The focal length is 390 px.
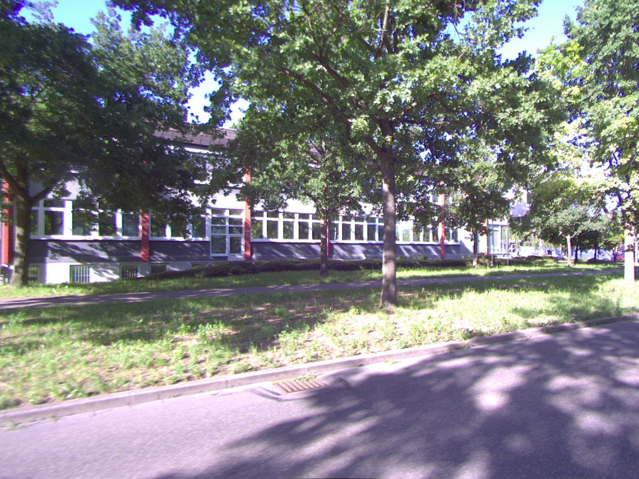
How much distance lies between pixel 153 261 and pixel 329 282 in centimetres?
1295

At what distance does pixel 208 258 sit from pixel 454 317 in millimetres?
19510

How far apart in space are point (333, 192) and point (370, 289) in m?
8.45

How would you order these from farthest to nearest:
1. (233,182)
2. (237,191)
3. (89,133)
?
(237,191)
(89,133)
(233,182)

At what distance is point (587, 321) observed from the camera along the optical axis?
26.6 ft

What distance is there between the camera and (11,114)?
10197 mm

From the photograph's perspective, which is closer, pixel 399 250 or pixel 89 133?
pixel 89 133

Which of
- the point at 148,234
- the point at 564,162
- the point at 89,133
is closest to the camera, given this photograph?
the point at 89,133

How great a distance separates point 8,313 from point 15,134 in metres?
4.51

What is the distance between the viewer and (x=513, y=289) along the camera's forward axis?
1219cm

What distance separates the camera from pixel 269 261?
2216cm

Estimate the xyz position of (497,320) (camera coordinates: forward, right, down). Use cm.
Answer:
(756, 350, 153)

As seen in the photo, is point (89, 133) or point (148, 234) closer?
point (89, 133)

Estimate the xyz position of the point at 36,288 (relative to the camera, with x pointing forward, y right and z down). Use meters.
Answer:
(12.11, -8.38, 1.41)

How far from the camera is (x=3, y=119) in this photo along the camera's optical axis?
1024cm

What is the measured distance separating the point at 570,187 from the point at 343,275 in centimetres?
966

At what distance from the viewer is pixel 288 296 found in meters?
11.1

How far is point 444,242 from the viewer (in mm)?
35031

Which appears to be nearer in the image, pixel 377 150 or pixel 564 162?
pixel 377 150

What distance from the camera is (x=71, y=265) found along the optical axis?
70.0ft

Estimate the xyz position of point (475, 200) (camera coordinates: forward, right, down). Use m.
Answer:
(12.36, 5.02, -1.21)

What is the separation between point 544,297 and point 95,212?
18631 mm

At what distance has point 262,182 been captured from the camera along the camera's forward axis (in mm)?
17256
